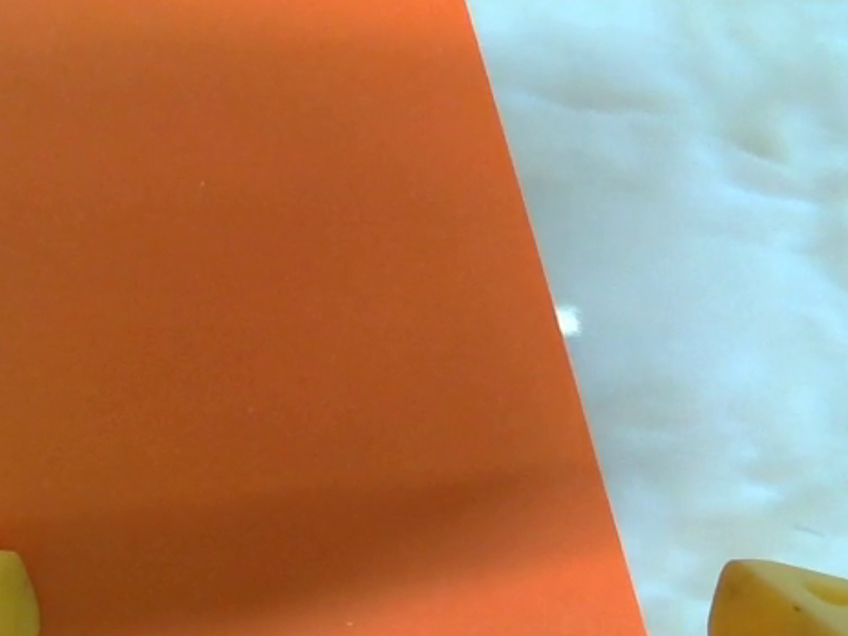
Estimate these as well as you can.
| the sheet at (158, 287) distance from fingertips (centimeters) | 4.8 |
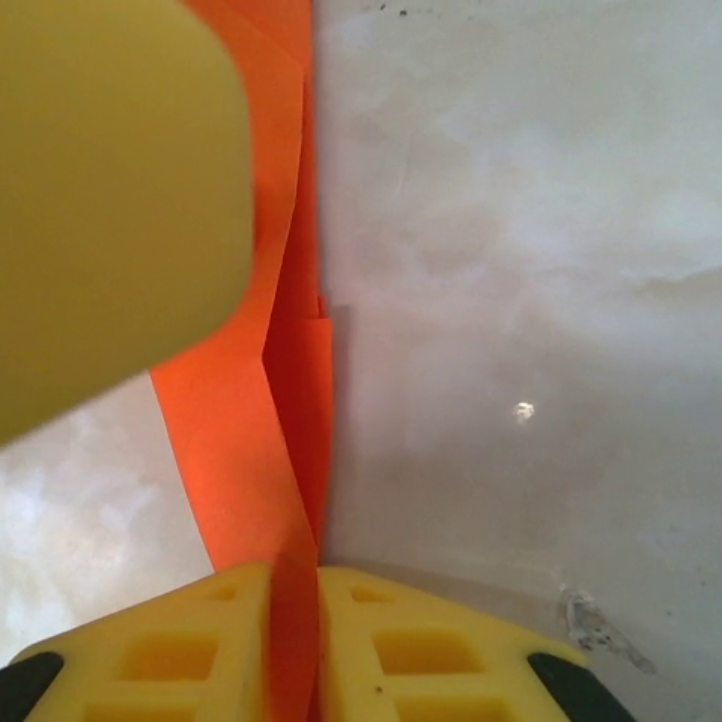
| the orange sheet at (250, 421) distance from fingertips (centimeters) | 2.8 |
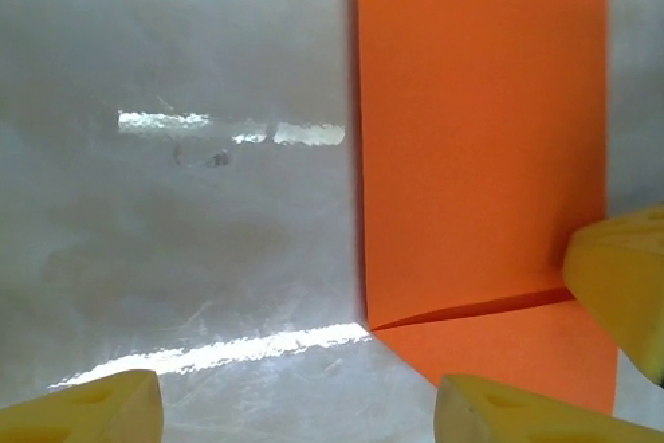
| the paper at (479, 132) distance from fingertips (centimeters) | 9.9 |
